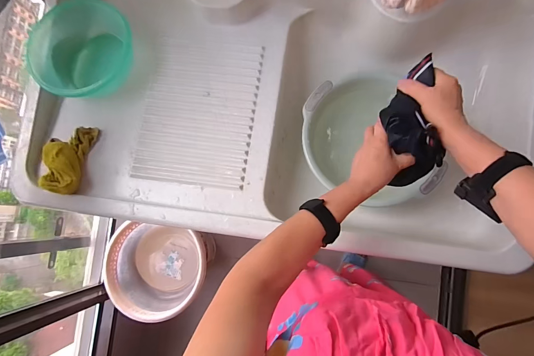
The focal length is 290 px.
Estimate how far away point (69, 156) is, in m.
0.60
